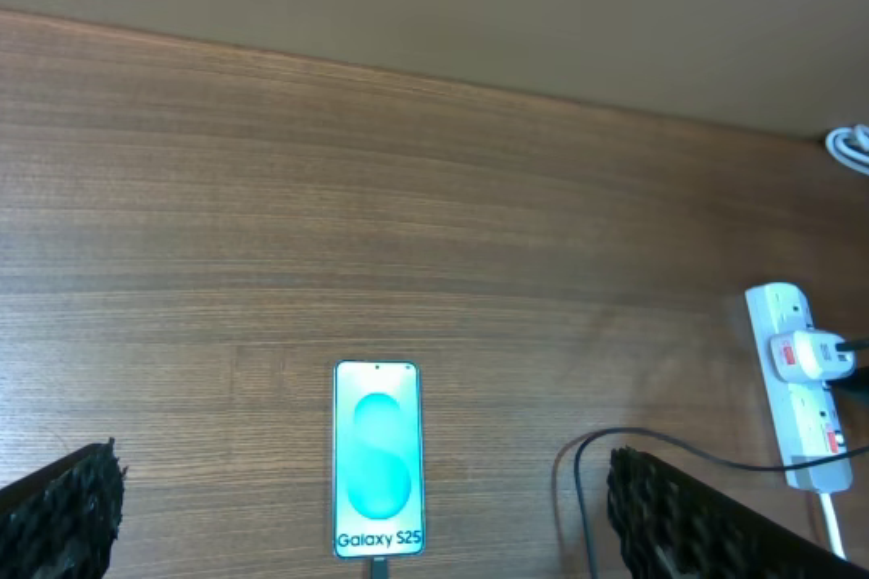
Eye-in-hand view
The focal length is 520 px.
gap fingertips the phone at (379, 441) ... 0.326 m
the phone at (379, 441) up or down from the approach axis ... down
